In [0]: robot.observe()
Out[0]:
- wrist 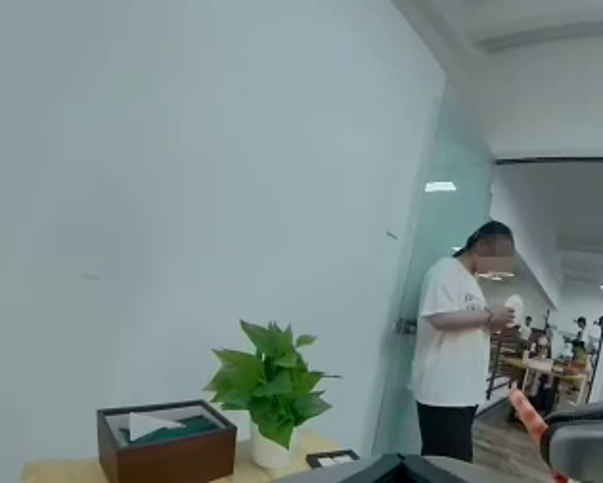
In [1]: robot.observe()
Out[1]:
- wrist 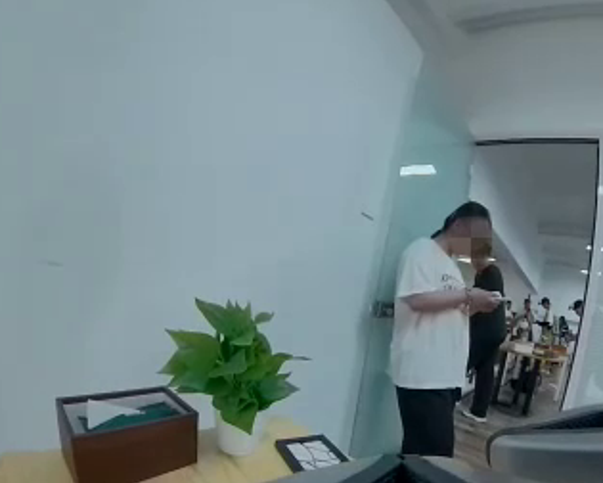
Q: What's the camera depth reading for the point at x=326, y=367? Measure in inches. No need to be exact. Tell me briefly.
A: Estimated at 44 inches.
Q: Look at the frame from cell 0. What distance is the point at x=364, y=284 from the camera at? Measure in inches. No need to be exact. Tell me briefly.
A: About 45 inches.
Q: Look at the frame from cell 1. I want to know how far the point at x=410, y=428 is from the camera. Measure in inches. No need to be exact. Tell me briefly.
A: 39 inches or so.
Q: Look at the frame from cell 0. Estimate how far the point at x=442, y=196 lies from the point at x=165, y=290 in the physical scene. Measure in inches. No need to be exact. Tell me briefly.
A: 53 inches or so.
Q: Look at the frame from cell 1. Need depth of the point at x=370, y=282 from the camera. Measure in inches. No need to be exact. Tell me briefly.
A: It's 50 inches away.
